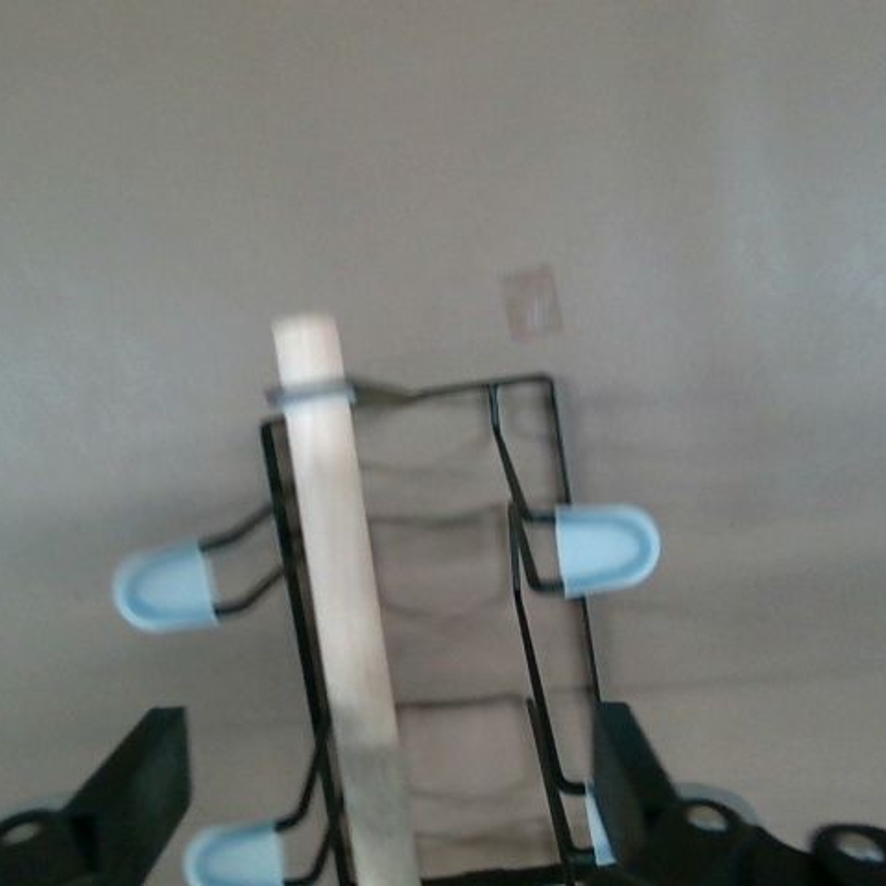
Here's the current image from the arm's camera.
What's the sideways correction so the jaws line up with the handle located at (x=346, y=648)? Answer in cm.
1.2 centimetres to the left
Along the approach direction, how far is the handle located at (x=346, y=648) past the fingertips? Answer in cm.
1.2 centimetres
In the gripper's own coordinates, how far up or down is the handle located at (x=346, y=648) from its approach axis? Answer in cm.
1.3 centimetres up
